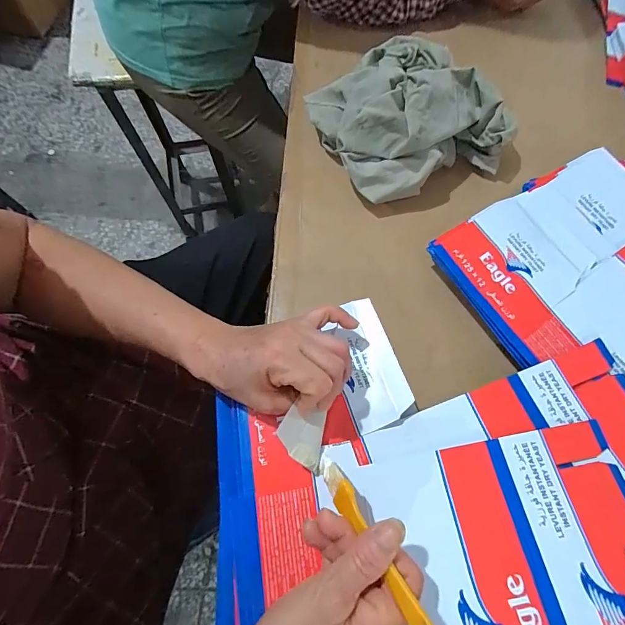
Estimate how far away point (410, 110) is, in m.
0.388
